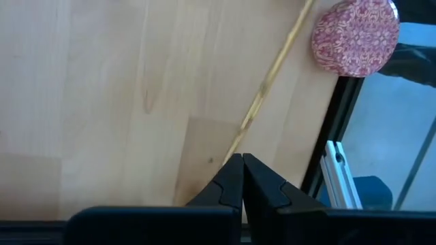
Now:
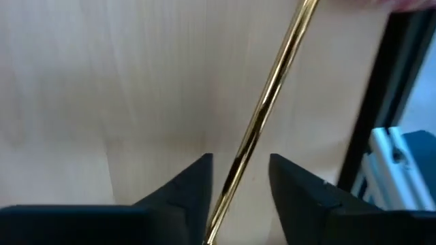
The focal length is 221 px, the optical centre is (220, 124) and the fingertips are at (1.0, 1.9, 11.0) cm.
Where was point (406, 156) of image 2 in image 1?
[344, 158]
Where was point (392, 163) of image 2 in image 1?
[336, 161]
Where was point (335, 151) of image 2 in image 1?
[305, 151]
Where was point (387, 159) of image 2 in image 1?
[333, 158]
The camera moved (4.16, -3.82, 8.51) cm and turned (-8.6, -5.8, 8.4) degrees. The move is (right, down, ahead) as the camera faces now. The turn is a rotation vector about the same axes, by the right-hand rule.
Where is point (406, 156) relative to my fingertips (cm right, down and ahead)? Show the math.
In image 1: (344, 158)
Lens distortion: small
Corrected for the turn = (344, 158) rotated by (8.6, 5.8, -8.4) degrees = (376, 105)
Shift in y = 105 - 156 = -51 px
Pixels from centre = 105 - 124 = -19 px
Depth = (focal length * move down - pixels from centre * move ahead) / shift = (221 * (-3.82) - (-19) * 8.51) / (-51) = (-844.22 - (-161.69)) / (-51) = -682.53 / (-51) = 13.4 cm
Right of the camera = (x - centre x) * depth / focal length = (406 - 220) * 13.4 / 221 = 11.3 cm
Down from the camera = (y - centre y) * depth / focal length = (156 - 124) * 13.4 / 221 = 1.9 cm
Offset = (right, down, depth) - fingertips = (11.3, 1.9, 13.4) - (1.0, 1.9, 11.0) = (10.3, 0.0, 2.4) cm
If I closed now, would that point be between the fingertips? no
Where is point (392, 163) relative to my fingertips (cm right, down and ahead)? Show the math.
In image 1: (336, 161)
Lens distortion: small
Corrected for the turn = (336, 161) rotated by (8.6, 5.8, -8.4) degrees = (367, 109)
Shift in y = 109 - 163 = -54 px
Pixels from centre = 109 - 124 = -15 px
Depth = (focal length * move down - pixels from centre * move ahead) / shift = (221 * (-3.82) - (-15) * 8.51) / (-54) = (-844.22 - (-127.65)) / (-54) = -716.57 / (-54) = 13.3 cm
Right of the camera: about 10.5 cm
Down from the camera: about 2.4 cm
Offset = (right, down, depth) - fingertips = (10.5, 2.4, 13.3) - (1.0, 1.9, 11.0) = (9.5, 0.5, 2.3) cm
If I closed now, would that point be between the fingertips? no
